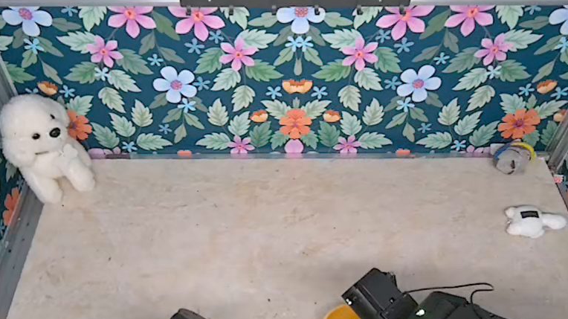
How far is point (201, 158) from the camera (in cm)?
126.6
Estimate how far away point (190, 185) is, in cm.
118.8
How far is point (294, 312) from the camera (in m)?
0.99
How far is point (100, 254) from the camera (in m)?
1.07
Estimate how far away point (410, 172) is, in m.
1.22
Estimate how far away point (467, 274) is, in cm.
103.5
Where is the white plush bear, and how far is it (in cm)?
(48, 159), 108.8 cm
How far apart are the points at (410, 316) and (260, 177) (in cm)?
61.5
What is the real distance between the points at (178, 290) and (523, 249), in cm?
68.5
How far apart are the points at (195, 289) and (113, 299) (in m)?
0.15
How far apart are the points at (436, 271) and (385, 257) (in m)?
0.10
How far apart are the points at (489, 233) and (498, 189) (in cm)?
12.8
